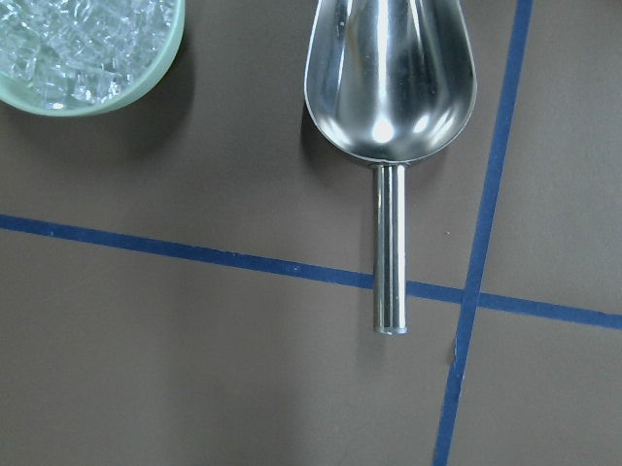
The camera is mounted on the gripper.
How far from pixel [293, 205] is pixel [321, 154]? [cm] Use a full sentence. The vector from pixel [321, 154] to pixel [293, 205] has a length of 3.8 cm.
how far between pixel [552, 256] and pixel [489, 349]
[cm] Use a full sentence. The direct distance between pixel [552, 256] and pixel [489, 349] works out to 7.4 cm.
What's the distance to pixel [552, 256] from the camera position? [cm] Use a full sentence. Pixel [552, 256] appears at a camera distance of 29.5 cm.
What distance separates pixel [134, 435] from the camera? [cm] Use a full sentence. Relative to the camera, pixel [134, 435] sits at a depth of 31.2 cm.
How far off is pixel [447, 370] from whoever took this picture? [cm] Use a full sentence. The distance from the camera to pixel [447, 370] is 30.2 cm.
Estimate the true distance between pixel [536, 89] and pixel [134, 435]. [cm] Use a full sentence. The 3D distance between pixel [536, 89] and pixel [134, 435] comes to 35.7 cm.
